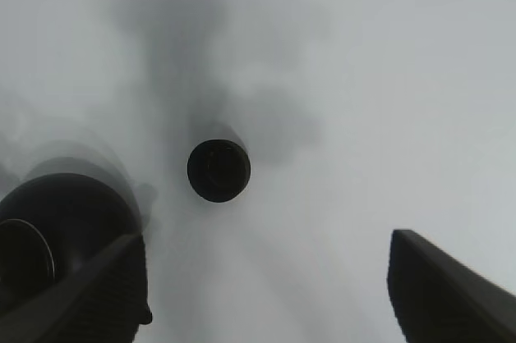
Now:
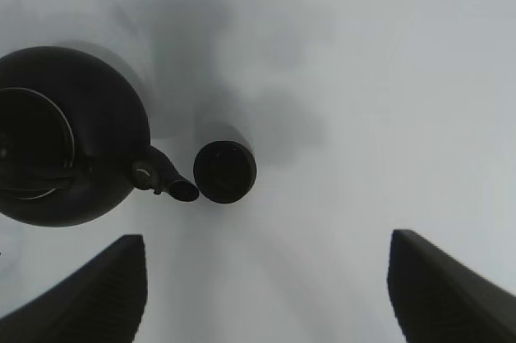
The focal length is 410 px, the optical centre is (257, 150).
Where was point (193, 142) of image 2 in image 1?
[187, 141]
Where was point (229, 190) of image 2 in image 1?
[223, 189]
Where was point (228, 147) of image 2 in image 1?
[223, 146]
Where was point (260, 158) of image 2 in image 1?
[255, 158]
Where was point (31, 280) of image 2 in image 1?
hidden
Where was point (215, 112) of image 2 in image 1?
[210, 112]
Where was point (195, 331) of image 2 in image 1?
[190, 331]
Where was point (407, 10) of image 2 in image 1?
[401, 9]
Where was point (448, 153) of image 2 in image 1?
[441, 152]
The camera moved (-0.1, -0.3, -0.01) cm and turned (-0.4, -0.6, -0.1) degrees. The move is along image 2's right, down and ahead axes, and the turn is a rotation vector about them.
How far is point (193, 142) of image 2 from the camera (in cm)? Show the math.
Match in image 1: (187, 141)
Lens distortion: small
With the camera's turn undone = (187, 141) rotated by (0.4, 0.6, 0.1) degrees = (191, 138)
Disparity in y = 138 - 142 = -4 px, too small to triangulate
Estimated depth ≈ 35.3 cm
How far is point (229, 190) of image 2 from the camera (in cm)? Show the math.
Match in image 1: (223, 189)
Lens distortion: small
With the camera's turn undone = (223, 189) rotated by (0.4, 0.6, 0.1) degrees = (227, 186)
Disparity in y = 186 - 190 = -4 px, too small to triangulate
Estimated depth ≈ 32.4 cm
